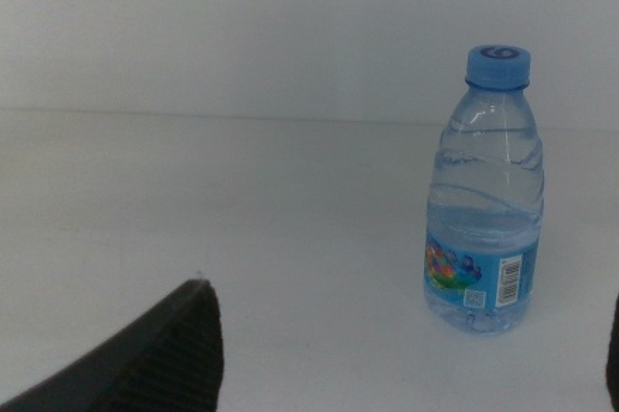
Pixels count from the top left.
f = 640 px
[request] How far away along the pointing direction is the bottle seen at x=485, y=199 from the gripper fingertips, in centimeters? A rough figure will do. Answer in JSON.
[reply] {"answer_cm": 21}
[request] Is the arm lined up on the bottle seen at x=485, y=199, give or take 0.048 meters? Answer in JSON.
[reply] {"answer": false}
